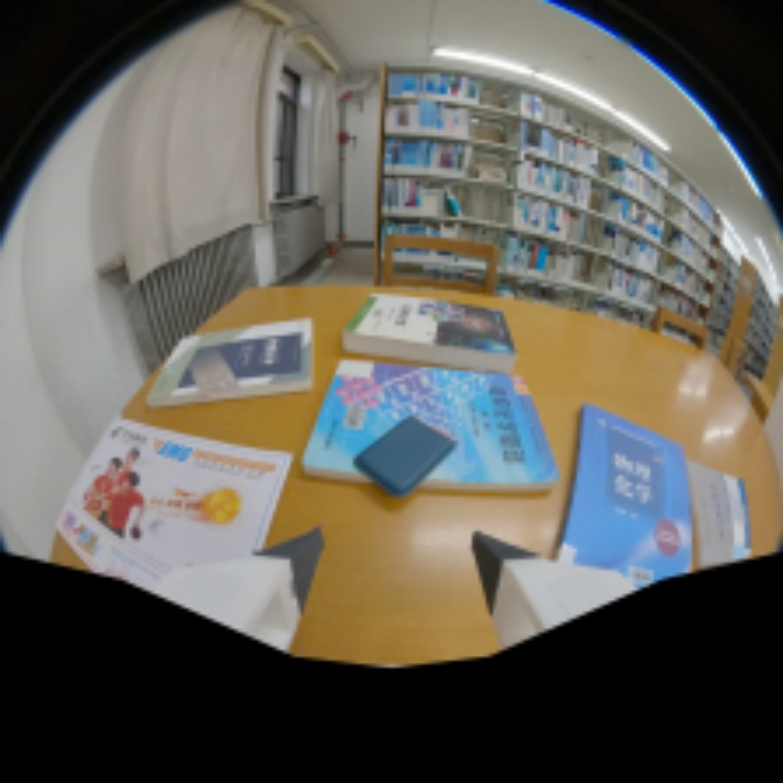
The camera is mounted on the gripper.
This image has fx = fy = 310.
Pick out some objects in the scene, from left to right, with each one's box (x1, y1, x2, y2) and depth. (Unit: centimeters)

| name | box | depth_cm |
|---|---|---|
| metal radiator | [122, 227, 259, 374] | 126.0 |
| gray and navy book | [147, 318, 311, 405] | 42.0 |
| metal radiator | [273, 199, 325, 280] | 271.9 |
| blue textbook | [304, 360, 559, 493] | 31.5 |
| white book | [343, 294, 517, 374] | 45.3 |
| dark blue case | [353, 416, 458, 496] | 28.4 |
| wooden chair | [381, 234, 500, 294] | 92.9 |

